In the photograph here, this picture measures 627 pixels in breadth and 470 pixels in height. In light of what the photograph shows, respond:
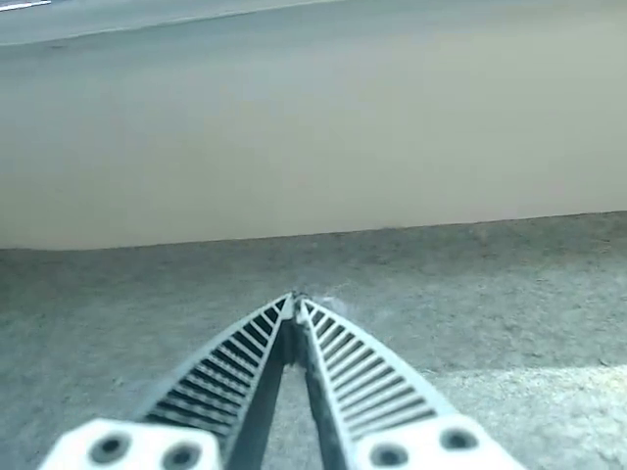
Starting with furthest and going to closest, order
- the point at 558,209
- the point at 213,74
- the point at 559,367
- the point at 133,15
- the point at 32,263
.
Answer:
the point at 32,263, the point at 558,209, the point at 213,74, the point at 133,15, the point at 559,367

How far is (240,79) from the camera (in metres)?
0.441

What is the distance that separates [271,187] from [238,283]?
11.6 centimetres

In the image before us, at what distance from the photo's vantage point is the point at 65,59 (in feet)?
1.449

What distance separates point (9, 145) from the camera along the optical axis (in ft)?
1.614

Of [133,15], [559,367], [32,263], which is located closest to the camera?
[559,367]

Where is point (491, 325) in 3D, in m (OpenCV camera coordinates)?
(0.142, 0.072, 0.354)

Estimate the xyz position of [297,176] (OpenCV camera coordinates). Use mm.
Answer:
(-18, -64, 487)

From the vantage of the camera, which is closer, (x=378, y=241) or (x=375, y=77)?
(x=375, y=77)

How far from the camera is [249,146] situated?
0.474 meters

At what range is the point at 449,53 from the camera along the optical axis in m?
0.417

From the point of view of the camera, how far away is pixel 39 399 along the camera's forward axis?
346mm

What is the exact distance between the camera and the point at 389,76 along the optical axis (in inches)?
16.96

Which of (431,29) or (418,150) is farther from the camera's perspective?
(418,150)

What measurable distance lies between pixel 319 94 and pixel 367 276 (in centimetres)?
18.8

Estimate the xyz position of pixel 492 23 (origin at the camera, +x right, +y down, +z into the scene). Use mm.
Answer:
(162, -193, 403)

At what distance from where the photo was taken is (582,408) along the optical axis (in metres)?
0.279

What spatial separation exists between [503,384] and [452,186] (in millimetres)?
238

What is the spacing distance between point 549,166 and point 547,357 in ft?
0.758

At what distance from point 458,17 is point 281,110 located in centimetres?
18.6

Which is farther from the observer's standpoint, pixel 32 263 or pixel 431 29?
pixel 32 263

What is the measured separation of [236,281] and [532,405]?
28.4cm

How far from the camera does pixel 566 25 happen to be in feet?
1.314
